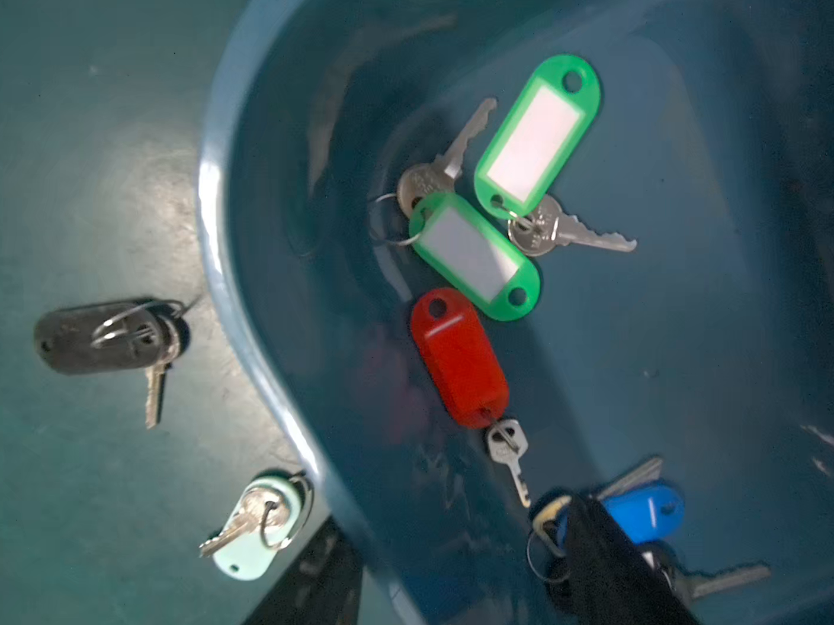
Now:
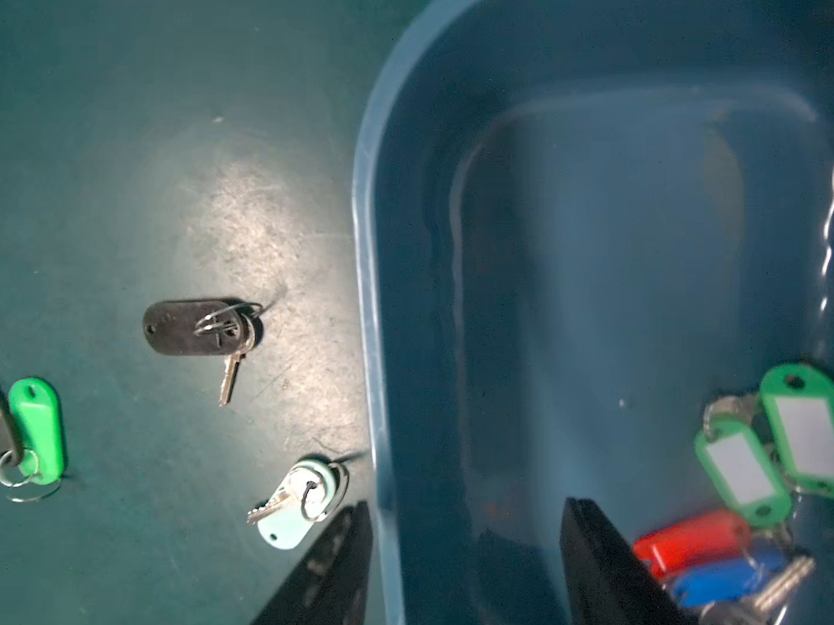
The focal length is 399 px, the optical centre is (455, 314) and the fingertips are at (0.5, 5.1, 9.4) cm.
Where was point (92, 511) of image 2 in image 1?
[6, 568]
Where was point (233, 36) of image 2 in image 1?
out of view
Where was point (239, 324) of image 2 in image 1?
[157, 328]
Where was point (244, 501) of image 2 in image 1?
[195, 532]
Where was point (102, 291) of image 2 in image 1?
out of view
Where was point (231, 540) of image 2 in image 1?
[185, 577]
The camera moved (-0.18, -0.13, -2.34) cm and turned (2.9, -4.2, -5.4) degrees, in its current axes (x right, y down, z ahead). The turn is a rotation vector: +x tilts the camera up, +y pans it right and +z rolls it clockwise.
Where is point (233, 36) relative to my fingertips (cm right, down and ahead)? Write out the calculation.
In image 1: out of view, so can't triangulate
Estimated depth ≈ 15.2 cm
Right of the camera ≈ -8.5 cm
Down from the camera ≈ -9.9 cm
From the fingertips = (right, down, depth) - fingertips = (-8.5, -9.9, 15.2) - (0.5, 5.1, 9.4) = (-9.0, -15.0, 5.8) cm
Between the fingers? no
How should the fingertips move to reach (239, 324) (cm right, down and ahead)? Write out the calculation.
In image 1: (157, 328)
Lens distortion: small
With the camera's turn undone = (157, 328) rotated by (-2.9, 4.2, 5.4) degrees = (199, 322)
Parallax in x = 199 - 239 = -40 px
Pixels from centre = 199 - 455 = -256 px
Depth = (focal length × move right - pixels from centre × move ahead) / parallax = (399 × (-0.18) - (-256) × (-2.34)) / (-40) = (-71.82 - 599.04) / (-40) = -670.86 / (-40) = 16.8 cm
Right of the camera = (x - centre x) × depth / focal length = (239 - 455) × 16.8 / 399 = -9.1 cm
Down from the camera = (y - centre y) × depth / focal length = (324 - 314) × 16.8 / 399 = 0.4 cm
From the fingertips = (right, down, depth) - fingertips = (-9.1, 0.4, 16.8) - (0.5, 5.1, 9.4) = (-9.6, -4.7, 7.4) cm
Between the fingers? no
